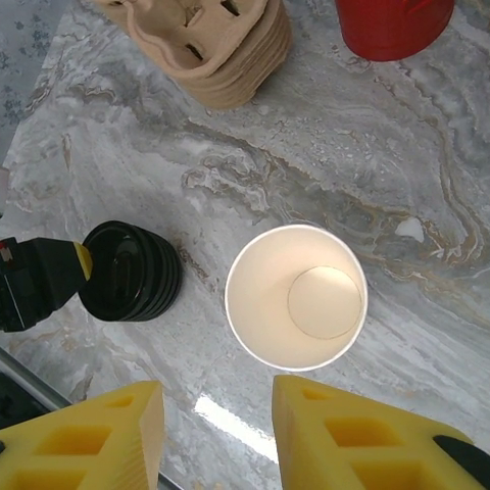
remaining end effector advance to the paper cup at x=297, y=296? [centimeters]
22.3
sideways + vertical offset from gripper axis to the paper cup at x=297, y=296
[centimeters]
7.3 right, then 11.5 down
